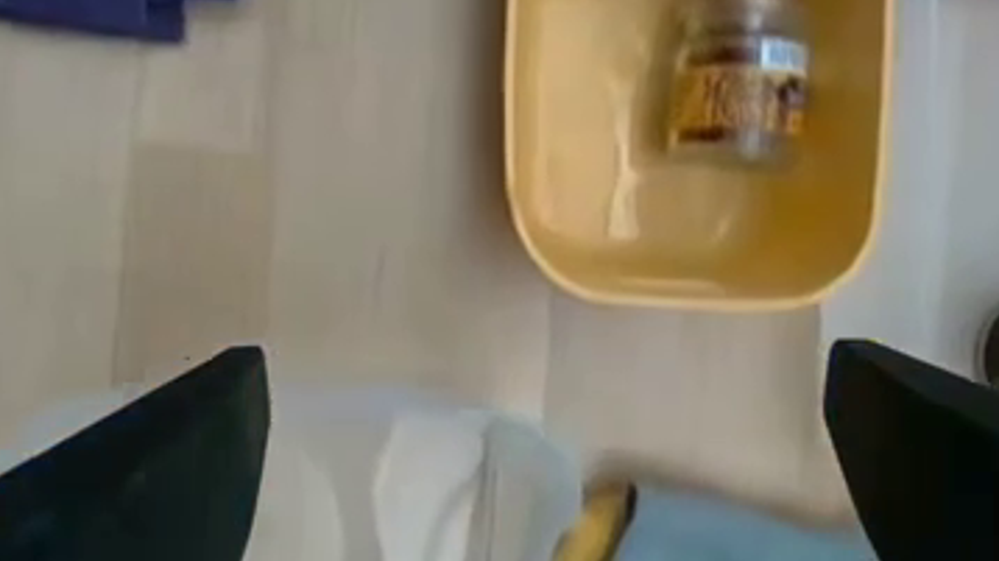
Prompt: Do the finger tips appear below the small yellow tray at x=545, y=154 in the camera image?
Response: Yes.

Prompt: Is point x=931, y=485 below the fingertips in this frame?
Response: Yes.

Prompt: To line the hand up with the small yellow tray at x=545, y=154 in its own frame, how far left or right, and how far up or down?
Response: Right: 1.9 cm / down: 2.4 cm.

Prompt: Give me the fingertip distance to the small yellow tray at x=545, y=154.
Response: Approximately 20.0 cm.

